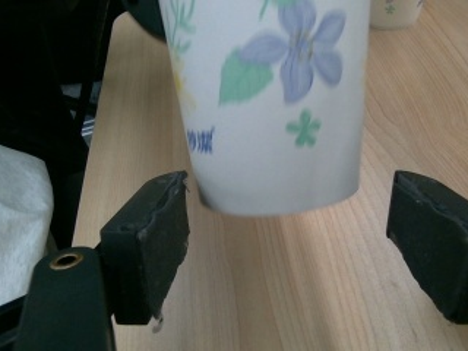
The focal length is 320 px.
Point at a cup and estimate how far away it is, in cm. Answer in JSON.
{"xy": [275, 95], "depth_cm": 8.7}
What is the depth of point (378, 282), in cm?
18.2
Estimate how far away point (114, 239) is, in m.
0.066
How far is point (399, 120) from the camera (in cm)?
24.5
